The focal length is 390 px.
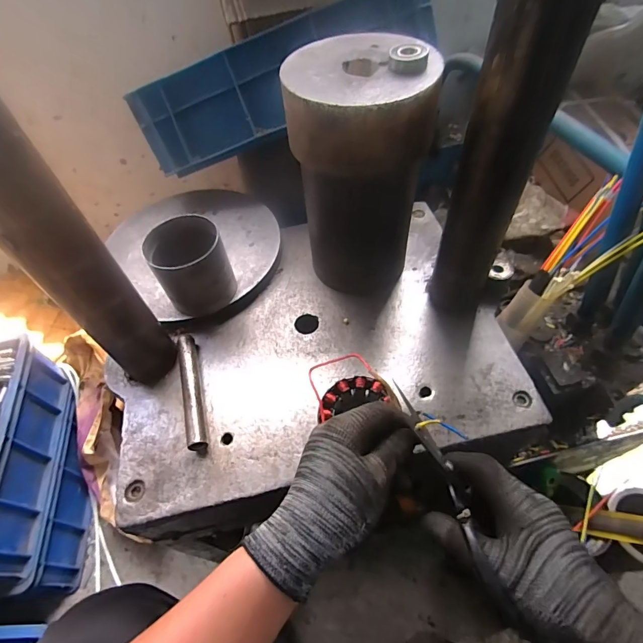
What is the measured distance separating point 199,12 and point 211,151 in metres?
0.314

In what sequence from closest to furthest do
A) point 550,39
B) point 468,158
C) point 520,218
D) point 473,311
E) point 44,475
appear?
point 550,39 → point 468,158 → point 473,311 → point 520,218 → point 44,475

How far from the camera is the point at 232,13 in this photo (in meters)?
0.504

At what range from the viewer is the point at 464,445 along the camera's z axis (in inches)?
15.77

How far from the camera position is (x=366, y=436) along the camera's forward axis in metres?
0.314

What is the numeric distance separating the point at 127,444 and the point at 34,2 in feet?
2.239

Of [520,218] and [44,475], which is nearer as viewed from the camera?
[520,218]

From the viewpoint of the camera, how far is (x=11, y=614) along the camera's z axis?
2.223 ft

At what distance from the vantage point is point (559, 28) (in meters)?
0.254

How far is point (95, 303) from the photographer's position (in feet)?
1.176

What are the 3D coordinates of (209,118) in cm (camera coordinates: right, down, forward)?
(-15.8, -28.5, 54.8)

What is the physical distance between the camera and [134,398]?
45.5cm

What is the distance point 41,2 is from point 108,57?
0.111 m

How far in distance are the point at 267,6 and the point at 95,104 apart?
43.5cm

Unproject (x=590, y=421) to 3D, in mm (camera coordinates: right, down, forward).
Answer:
(403, 150, 582)

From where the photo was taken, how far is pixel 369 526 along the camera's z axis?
28.1cm

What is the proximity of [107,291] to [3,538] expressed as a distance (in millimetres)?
529

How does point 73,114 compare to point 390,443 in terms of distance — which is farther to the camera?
point 73,114

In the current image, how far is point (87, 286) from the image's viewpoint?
34.2 centimetres

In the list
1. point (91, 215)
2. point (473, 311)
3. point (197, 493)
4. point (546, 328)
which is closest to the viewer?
point (197, 493)

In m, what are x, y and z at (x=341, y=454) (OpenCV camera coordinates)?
(0.015, 0.101, 0.296)

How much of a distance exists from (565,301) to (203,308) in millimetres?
540

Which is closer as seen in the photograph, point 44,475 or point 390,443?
point 390,443
